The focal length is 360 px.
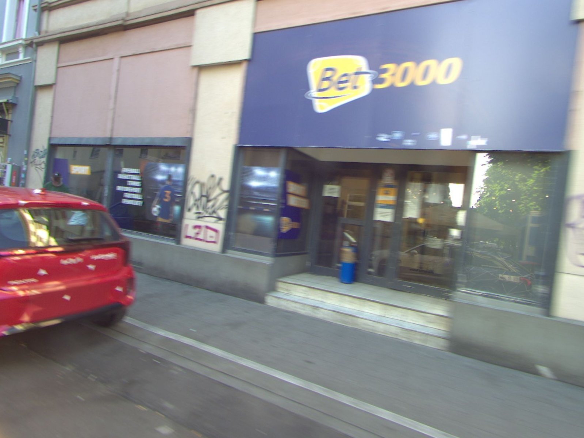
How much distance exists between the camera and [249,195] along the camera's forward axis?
19.9 feet

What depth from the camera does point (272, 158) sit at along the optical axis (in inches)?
245

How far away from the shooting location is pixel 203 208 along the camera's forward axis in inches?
258

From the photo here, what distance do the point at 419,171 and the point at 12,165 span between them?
33.1 ft

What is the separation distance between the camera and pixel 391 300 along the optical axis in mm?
5291

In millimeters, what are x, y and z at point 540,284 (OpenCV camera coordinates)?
(2838, 726, 4134)

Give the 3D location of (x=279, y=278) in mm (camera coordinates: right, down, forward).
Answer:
(-206, 964, 6023)

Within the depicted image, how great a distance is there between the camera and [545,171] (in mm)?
4428

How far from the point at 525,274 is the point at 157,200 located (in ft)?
20.5

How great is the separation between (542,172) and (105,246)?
508cm

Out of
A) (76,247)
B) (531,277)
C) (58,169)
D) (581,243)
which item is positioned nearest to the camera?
(76,247)

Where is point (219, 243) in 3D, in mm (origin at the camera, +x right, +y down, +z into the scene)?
(-1272, 420, 6304)

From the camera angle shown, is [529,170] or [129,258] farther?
[529,170]

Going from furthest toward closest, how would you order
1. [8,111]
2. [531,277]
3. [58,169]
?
1. [8,111]
2. [58,169]
3. [531,277]

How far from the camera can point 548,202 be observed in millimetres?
4383

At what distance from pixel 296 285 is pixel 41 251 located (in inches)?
141

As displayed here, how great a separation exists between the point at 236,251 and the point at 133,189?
2918 mm

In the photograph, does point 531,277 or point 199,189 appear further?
point 199,189

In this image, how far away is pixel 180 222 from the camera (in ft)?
21.7

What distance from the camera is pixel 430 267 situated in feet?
34.1

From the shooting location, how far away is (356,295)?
541 centimetres

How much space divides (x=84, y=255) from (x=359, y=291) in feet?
13.1

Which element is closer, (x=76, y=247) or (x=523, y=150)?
(x=76, y=247)
